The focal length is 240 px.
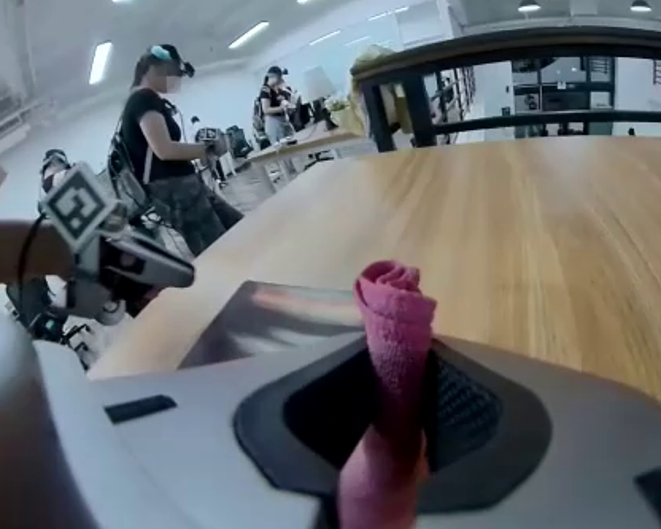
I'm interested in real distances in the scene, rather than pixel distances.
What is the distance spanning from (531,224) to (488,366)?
0.245 metres

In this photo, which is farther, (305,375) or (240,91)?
(240,91)

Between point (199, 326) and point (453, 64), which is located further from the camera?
point (453, 64)

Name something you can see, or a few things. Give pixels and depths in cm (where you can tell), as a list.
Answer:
- cloth (396, 351): 9.2 cm
- person (162, 143)

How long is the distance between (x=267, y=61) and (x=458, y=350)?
6.924m

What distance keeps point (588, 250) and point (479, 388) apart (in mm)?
235

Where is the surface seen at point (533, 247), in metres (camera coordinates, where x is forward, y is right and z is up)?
(0.195, 0.212, 0.010)

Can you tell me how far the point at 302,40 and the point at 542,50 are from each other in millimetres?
5984

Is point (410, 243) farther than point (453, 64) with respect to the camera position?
No

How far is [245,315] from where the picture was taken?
12.37 inches

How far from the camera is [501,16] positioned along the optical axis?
8.506 feet

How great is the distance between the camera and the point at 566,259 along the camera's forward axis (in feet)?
0.537

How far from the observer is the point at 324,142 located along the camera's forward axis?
1185 millimetres

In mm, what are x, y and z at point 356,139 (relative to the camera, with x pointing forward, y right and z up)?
(1072, 107, 616)

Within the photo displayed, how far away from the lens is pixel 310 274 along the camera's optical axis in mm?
325

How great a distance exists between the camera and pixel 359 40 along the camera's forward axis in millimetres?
3644

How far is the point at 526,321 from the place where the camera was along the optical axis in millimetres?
153

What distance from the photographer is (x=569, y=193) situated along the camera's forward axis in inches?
8.36
